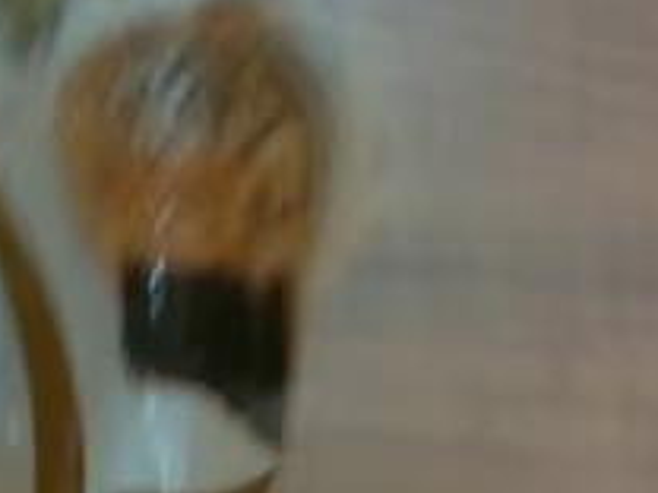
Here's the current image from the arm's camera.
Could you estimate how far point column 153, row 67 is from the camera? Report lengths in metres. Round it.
It's 0.12 m away.
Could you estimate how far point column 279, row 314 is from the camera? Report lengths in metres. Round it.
It's 0.13 m away.
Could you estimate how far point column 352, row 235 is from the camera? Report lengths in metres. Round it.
It's 0.14 m away.
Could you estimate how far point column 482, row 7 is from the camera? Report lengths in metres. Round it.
It's 0.14 m away.
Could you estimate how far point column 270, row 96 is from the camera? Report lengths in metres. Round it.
It's 0.12 m away.
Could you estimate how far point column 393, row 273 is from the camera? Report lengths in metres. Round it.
It's 0.14 m away.
